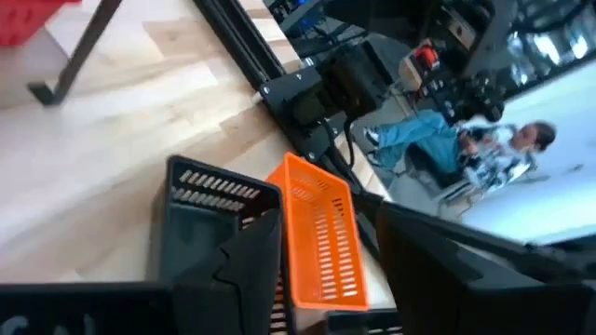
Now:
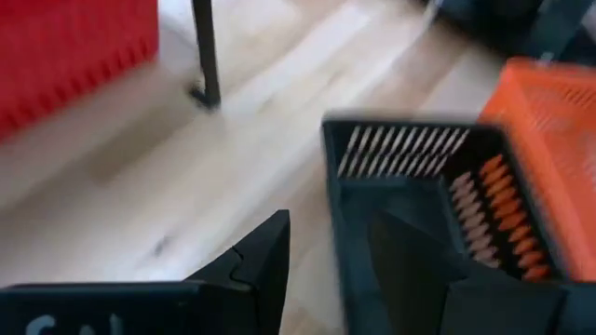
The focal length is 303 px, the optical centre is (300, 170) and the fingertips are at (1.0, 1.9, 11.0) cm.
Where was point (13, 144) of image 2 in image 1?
out of view
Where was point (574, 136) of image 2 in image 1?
[314, 206]
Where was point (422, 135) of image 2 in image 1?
[232, 184]
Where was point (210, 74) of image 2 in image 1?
[68, 79]
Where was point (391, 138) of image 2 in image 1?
[211, 181]
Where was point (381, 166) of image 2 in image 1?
[199, 198]
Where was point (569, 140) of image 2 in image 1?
[312, 208]
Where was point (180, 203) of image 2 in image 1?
out of view
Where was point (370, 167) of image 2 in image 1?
[191, 197]
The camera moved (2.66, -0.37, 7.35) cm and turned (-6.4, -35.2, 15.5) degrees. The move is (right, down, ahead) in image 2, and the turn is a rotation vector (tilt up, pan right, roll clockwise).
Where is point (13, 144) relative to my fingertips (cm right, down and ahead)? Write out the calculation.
Same point in image 1: out of view, so can't triangulate
Estimated depth ≈ 17.9 cm
Right of the camera ≈ -17.2 cm
Down from the camera ≈ -1.6 cm
Offset = (right, down, depth) − fingertips = (-17.2, -1.6, 17.9) − (1.0, 1.9, 11.0) = (-18.2, -3.5, 6.9) cm
Between the fingers? no
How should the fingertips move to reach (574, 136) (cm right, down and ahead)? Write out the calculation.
Same point in image 1: (314, 206)
Lens distortion: small, but the point shifts too little to triangulate reliably
Estimated depth ≈ 24.5 cm
Right of the camera ≈ 22.5 cm
Down from the camera ≈ -2.8 cm
Offset = (right, down, depth) − fingertips = (22.5, -2.8, 24.5) − (1.0, 1.9, 11.0) = (21.5, -4.7, 13.5) cm
Between the fingers? no
